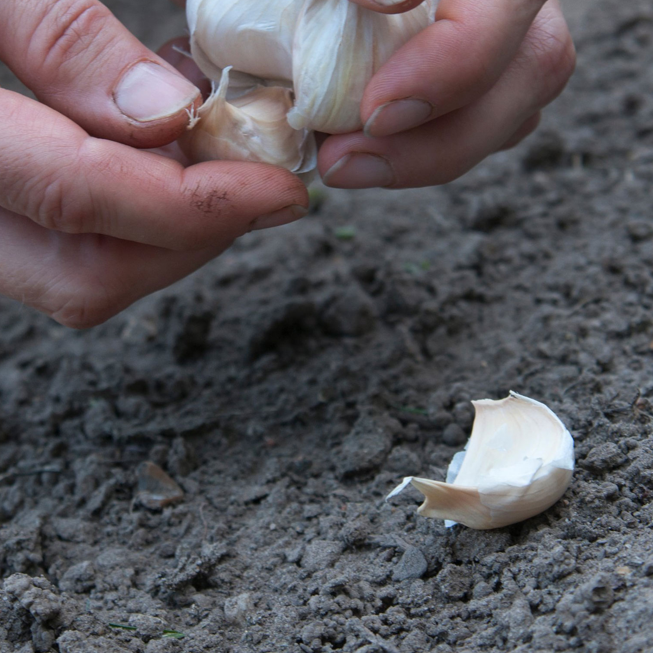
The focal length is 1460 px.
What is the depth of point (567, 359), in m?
0.304
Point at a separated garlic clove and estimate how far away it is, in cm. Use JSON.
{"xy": [503, 467], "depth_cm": 26.5}
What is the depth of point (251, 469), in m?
0.310
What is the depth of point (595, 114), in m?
0.394
